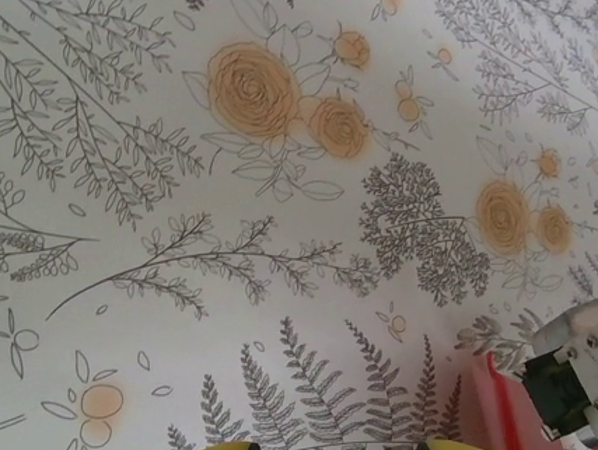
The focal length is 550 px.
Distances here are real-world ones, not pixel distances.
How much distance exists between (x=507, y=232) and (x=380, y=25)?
12.3 cm

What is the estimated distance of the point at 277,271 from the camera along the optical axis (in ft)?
0.71

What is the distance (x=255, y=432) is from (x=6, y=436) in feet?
0.27

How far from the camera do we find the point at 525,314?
28.1 cm

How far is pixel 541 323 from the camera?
28.5cm

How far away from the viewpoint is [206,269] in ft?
0.67

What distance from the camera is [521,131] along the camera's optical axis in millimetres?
303

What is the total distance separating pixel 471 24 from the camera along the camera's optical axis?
298mm

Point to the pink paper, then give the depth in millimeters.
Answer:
[503, 411], 258 millimeters

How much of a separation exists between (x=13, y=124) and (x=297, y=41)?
118 millimetres

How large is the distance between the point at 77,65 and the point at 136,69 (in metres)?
0.02

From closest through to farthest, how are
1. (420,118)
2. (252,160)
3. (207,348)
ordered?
(207,348)
(252,160)
(420,118)

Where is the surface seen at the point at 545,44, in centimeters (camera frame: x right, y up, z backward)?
(14.9, 10.9, -32.8)

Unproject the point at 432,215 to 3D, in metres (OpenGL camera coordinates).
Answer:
(0.064, 0.005, -0.260)

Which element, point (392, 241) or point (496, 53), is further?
point (496, 53)

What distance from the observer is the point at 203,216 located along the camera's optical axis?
0.675 ft

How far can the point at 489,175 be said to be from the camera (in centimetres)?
28.4

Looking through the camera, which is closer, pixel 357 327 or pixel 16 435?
pixel 16 435
